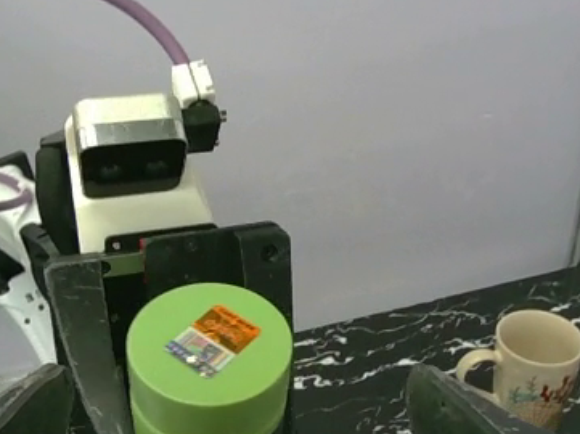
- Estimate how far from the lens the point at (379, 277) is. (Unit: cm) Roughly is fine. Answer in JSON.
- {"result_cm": 101}
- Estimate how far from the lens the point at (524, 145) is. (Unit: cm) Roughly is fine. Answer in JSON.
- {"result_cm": 96}
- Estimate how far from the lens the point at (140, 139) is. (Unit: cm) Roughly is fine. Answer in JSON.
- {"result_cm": 24}
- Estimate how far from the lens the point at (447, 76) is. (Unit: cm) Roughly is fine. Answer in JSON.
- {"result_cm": 86}
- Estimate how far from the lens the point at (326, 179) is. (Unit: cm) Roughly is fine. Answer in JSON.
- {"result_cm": 89}
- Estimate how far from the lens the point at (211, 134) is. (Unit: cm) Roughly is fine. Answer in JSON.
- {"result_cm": 27}
